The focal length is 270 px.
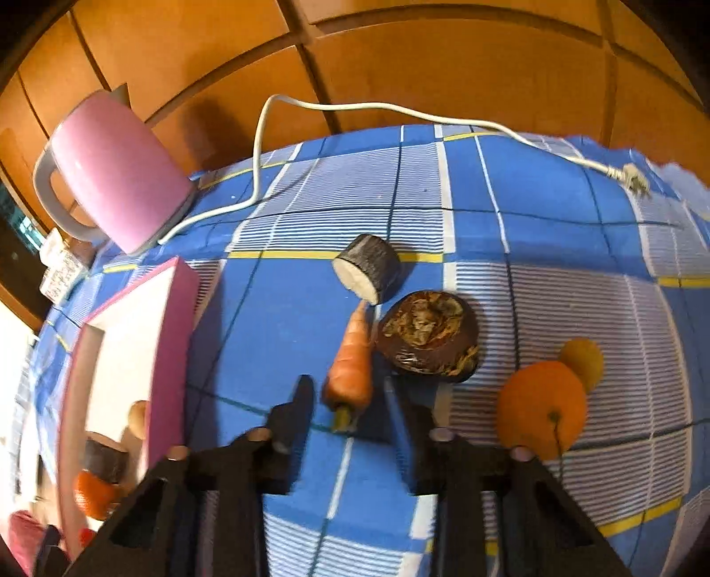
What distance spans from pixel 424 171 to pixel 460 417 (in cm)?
19.9

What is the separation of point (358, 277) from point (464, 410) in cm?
8.3

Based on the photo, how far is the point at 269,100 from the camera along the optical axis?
0.650ft

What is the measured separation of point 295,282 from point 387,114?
0.247 metres

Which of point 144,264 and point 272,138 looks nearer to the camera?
point 144,264

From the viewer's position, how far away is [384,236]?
0.177 metres

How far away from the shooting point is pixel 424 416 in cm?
8.6

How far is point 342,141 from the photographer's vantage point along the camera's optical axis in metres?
0.275

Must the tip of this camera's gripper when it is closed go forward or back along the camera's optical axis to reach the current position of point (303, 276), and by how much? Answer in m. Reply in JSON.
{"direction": "forward", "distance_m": 0.047}

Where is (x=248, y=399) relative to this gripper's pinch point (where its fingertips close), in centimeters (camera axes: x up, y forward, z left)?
(-1.3, 0.9, 5.7)

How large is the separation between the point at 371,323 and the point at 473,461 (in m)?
0.094

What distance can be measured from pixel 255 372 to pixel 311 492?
0.073m

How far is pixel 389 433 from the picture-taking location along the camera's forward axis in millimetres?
113

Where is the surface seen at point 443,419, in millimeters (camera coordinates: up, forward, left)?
(-49, 110, -42)

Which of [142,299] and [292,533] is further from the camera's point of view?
[142,299]

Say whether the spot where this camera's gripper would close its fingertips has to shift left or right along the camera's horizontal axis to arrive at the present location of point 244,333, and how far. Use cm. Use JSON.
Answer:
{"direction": "left", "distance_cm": 6.8}

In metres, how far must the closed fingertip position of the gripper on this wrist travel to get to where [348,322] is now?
0.032

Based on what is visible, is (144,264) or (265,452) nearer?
(265,452)

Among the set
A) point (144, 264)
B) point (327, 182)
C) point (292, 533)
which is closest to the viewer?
point (292, 533)

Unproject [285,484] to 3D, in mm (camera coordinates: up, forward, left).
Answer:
(-48, 63, 18)

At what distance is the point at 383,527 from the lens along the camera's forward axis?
88 millimetres

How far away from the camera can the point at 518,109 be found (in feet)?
0.704

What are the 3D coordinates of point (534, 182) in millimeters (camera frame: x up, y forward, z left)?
(103, 166, -150)

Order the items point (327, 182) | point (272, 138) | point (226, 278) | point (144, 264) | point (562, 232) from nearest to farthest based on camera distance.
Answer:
1. point (562, 232)
2. point (226, 278)
3. point (327, 182)
4. point (144, 264)
5. point (272, 138)

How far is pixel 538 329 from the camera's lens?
0.387ft

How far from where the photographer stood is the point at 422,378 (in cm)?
11.0

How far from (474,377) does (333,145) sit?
284 millimetres
